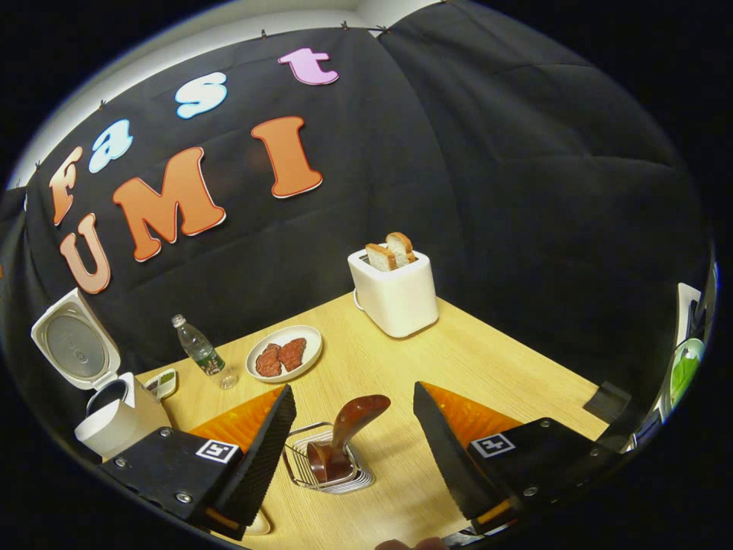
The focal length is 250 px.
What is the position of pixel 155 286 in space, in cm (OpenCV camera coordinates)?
(-65.9, 3.6, 55.0)

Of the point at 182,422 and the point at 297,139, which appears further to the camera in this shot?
the point at 297,139

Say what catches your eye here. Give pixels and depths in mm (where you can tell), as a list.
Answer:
- wooden spoon (347, 435): 153 mm
- cooker (117, 420)
- white toaster (395, 292): 435 mm
- wire chopstick holder (331, 470)
- wooden table (492, 367): 347 mm
- small dish (162, 382): 477 mm

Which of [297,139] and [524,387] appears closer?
[524,387]

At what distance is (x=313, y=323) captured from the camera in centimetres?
64.4

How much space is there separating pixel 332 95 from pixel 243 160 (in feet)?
1.27

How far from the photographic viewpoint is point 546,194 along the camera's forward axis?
0.52 meters

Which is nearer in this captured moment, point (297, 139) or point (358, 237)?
point (297, 139)

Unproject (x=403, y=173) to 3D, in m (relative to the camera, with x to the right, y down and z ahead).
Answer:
(0.132, -0.392, 0.765)

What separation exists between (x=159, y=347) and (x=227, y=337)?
297 millimetres

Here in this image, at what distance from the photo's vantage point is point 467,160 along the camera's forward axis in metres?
0.70

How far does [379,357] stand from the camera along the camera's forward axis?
0.45 metres

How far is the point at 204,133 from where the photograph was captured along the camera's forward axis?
0.48 metres

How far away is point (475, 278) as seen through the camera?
895 mm

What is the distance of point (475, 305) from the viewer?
0.95 m

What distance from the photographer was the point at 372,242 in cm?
80.4

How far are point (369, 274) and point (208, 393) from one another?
508 mm

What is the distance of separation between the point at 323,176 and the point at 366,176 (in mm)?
139
